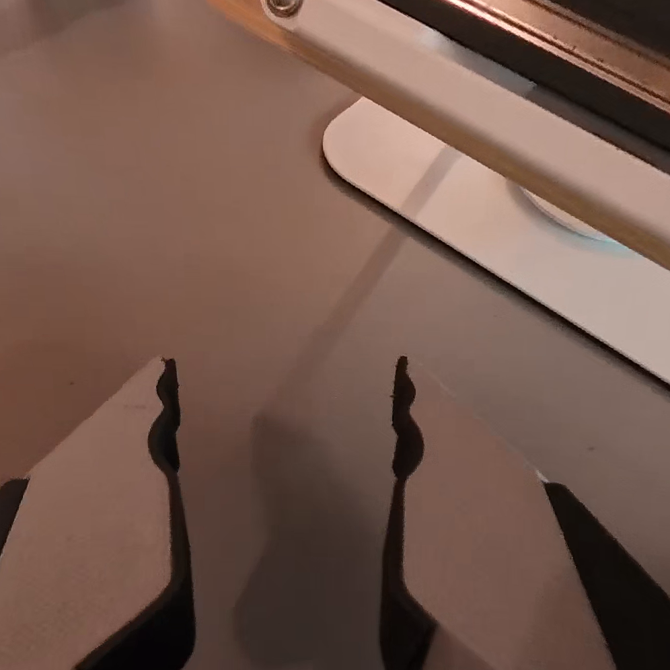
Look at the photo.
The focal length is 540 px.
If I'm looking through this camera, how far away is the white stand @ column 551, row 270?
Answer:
About 24.6 cm from the camera.
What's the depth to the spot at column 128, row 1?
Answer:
The spot at column 128, row 1 sits about 31.5 cm away.
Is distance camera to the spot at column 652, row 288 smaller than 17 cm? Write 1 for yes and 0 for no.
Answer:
0
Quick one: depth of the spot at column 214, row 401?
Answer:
Its depth is about 18.7 cm.
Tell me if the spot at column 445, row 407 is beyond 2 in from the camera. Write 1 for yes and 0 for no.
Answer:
1
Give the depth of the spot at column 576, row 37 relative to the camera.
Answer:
Its depth is about 14.0 cm.
